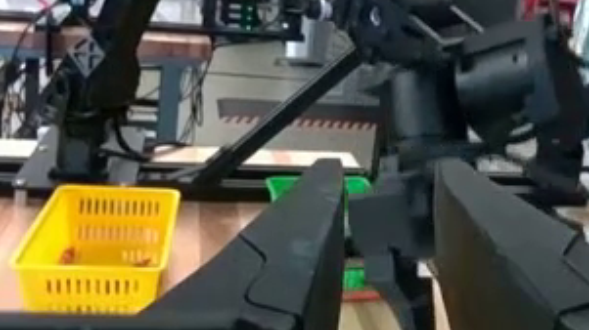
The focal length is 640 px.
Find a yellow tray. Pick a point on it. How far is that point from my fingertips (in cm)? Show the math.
Where the fingertips would meet: at (395, 192), depth ≈ 11.0 cm
Yellow tray: at (87, 248), depth ≈ 59.8 cm
Forward = object depth - fingertip depth = 59.8 - 11.0 = 48.8 cm
Right of the fingertips ≈ -24.6 cm
Down from the fingertips ≈ 14.0 cm
Straight-line distance = √(forward² + right² + down²) = √(48.8² + (-24.6)² + 14.0²) = 56.4 cm
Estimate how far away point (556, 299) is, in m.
0.061
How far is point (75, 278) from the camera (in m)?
0.473
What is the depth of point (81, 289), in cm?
47.8
